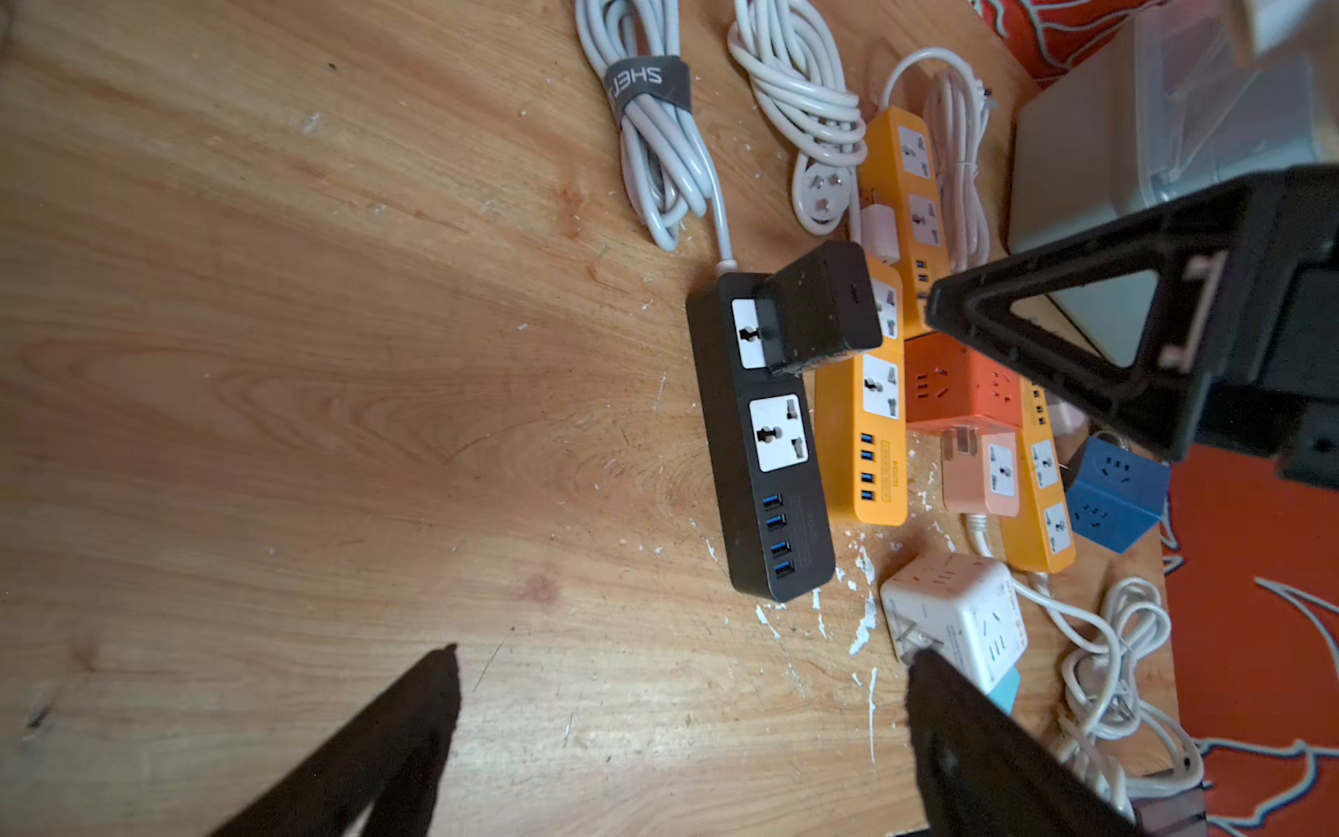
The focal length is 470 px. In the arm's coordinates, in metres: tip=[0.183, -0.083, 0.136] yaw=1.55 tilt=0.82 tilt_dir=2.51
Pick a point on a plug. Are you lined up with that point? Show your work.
Plug: pixel (950, 600)
Where the gripper would land if lowered vertically: (525, 577)
Gap right in the image ≈ 0.226 m
Gap up in the image ≈ -0.024 m
Image right, in the arm's axes = (cos(yaw), sin(yaw)) = (cos(1.55), sin(1.55)) = (0.021, 1.000)
Image up, in the arm's axes = (-sin(yaw), cos(yaw)) = (-1.000, 0.021)
Move = gap right × image right + gap up × image up = 0.226 × (0.021, 1.000) + (-0.024) × (-1.000, 0.021) = (0.029, 0.225) m
New position = tip + move = (0.183, -0.083) + (0.029, 0.225) = (0.212, 0.142) m
Distance to move = √(0.029² + 0.225²) = 0.227 m
Lined up (within 0.02 m)? 0.227 ≥ 0.02, so no
